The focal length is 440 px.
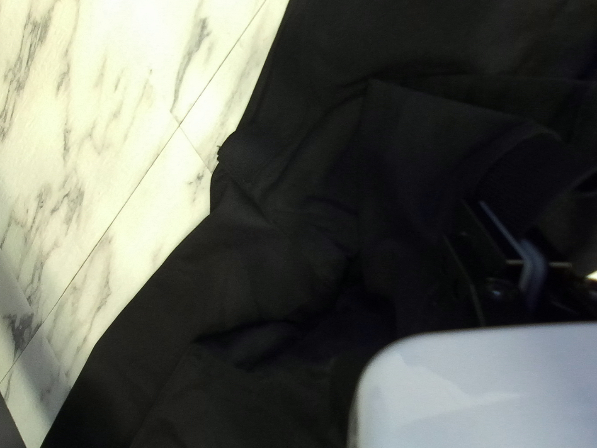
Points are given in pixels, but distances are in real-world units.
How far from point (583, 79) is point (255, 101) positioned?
18.1cm

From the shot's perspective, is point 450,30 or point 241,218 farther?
point 241,218

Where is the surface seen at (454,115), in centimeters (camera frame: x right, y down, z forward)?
(6.0, -4.2, 17.6)

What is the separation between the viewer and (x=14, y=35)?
0.447 m

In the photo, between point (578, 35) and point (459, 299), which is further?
point (578, 35)

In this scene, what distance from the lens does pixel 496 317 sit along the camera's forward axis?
0.104 meters

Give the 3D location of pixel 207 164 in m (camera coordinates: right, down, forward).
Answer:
(-0.065, -0.043, 0.331)

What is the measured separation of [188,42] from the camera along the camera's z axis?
12.86 inches

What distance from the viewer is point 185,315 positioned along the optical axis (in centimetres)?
34.6

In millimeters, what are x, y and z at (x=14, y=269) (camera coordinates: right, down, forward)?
(-318, 51, 509)

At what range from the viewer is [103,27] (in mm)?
374

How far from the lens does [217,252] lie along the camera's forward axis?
315mm

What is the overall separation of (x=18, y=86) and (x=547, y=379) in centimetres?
52.3

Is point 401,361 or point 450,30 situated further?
point 450,30

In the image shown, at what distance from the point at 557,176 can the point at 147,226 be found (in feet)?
1.029

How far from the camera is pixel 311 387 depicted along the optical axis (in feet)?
0.904

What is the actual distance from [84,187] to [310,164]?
0.258m

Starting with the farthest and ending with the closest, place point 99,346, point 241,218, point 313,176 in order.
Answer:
1. point 99,346
2. point 241,218
3. point 313,176

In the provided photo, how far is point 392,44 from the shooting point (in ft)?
0.687

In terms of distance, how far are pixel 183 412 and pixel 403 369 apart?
306mm

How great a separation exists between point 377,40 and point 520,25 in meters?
0.060

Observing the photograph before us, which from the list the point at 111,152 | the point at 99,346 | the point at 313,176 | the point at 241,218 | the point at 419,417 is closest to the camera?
the point at 419,417

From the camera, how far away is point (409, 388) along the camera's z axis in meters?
0.072
